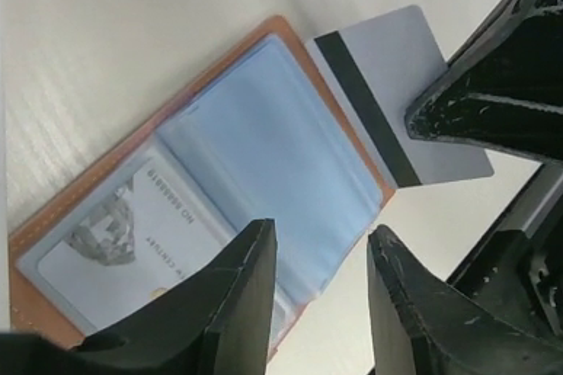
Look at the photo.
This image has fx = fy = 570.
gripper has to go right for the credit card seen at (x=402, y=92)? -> yep
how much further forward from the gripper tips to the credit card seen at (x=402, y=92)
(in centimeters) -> 9 centimeters
